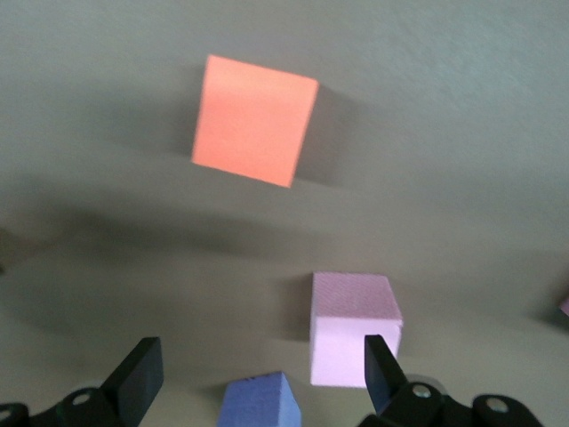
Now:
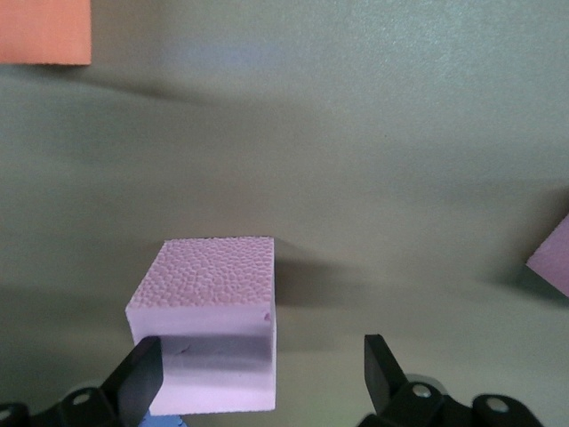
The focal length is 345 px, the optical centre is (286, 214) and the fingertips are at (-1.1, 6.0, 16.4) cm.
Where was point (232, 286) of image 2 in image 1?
[373, 307]
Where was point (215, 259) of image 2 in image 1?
[355, 288]
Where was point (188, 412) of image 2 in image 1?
[335, 383]
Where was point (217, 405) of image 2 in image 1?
[354, 381]
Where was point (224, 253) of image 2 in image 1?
[359, 285]
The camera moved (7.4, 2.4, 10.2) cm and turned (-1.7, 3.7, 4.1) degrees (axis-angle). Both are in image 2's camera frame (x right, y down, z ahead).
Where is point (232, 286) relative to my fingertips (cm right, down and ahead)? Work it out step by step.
Same point in image 1: (373, 307)
Lens distortion: small
With the camera's turn undone = (373, 307) rotated by (1.7, -3.7, -4.1) degrees = (355, 289)
Disparity in x = 355 − 232 = 123 px
Pixels from centre = 355 − 286 = 69 px
Depth = (focal length × move right − pixels from centre × move ahead) ÷ disparity = (345 × 7.4 − 69 × 10.2) ÷ 123 = (2553 − 703.8) ÷ 123 = 1849.2 ÷ 123 = 15.0 cm
Right of the camera = (x − centre x) × depth ÷ focal length = (232 − 286) × 15.0 ÷ 345 = -2.3 cm
Down from the camera = (y − centre y) × depth ÷ focal length = (286 − 214) × 15.0 ÷ 345 = 3.1 cm
Offset = (right, down, depth) − fingertips = (-2.3, 3.1, 15.0) − (-1.1, 6.0, 16.4) = (-1.2, -2.9, -1.4) cm
Between the fingers? no
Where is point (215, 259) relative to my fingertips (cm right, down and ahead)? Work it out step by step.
Same point in image 1: (355, 288)
Lens distortion: small
With the camera's turn undone = (355, 288) rotated by (1.7, -3.7, -4.1) degrees = (336, 272)
Disparity in x = 336 − 215 = 121 px
Pixels from centre = 336 − 286 = 50 px
Depth = (focal length × move right − pixels from centre × move ahead) ÷ disparity = (345 × 7.4 − 50 × 10.2) ÷ 121 = (2553 − 510) ÷ 121 = 2043 ÷ 121 = 16.9 cm
Right of the camera = (x − centre x) × depth ÷ focal length = (215 − 286) × 16.9 ÷ 345 = -3.5 cm
Down from the camera = (y − centre y) × depth ÷ focal length = (259 − 214) × 16.9 ÷ 345 = 2.2 cm
Offset = (right, down, depth) − fingertips = (-3.5, 2.2, 16.9) − (-1.1, 6.0, 16.4) = (-2.4, -3.8, 0.5) cm
Between the fingers? no
